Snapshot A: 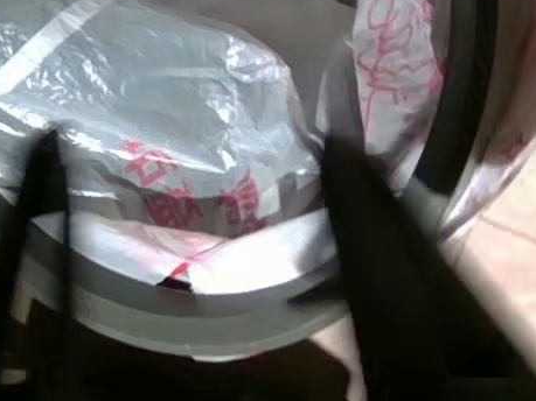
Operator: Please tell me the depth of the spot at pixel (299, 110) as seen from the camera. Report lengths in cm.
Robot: 21.8 centimeters
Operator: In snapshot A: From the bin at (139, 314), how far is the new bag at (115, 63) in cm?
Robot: 9.3 centimeters
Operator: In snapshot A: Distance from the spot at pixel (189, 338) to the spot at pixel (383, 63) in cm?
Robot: 13.0 centimeters
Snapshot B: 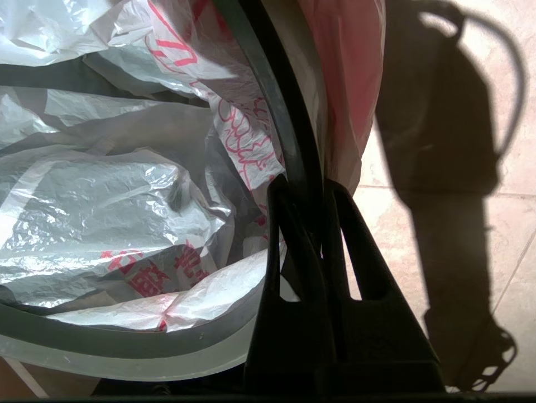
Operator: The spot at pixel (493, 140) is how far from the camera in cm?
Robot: 38.7 centimeters
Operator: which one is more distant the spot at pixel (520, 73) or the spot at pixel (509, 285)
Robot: the spot at pixel (509, 285)
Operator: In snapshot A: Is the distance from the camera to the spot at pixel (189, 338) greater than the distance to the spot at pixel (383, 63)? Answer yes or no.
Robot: yes
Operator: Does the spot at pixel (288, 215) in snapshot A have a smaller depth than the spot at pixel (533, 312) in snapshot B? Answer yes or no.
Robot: yes
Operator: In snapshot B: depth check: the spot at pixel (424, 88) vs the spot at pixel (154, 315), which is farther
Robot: the spot at pixel (424, 88)
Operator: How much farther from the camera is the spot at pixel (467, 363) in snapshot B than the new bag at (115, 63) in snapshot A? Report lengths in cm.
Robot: 35.6 centimeters
